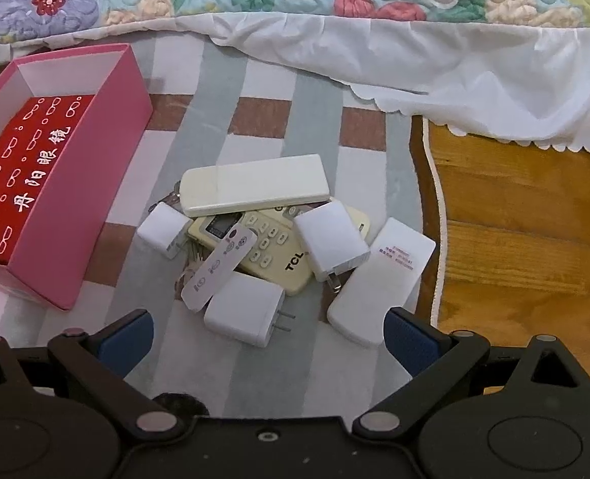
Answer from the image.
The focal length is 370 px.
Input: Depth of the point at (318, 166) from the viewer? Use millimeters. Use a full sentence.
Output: Looking through the camera, the point at (318, 166) is about 365 mm away.
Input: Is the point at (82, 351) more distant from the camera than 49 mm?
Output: Yep.
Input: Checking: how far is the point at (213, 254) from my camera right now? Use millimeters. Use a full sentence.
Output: From the viewpoint of this photo, the point at (213, 254) is 335 mm away.
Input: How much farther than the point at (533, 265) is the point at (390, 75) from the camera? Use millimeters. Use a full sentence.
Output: From the camera, the point at (390, 75) is more distant than the point at (533, 265) by 60 mm.
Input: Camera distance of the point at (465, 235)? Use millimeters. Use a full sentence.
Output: In this image, the depth of the point at (465, 235) is roughly 367 mm.
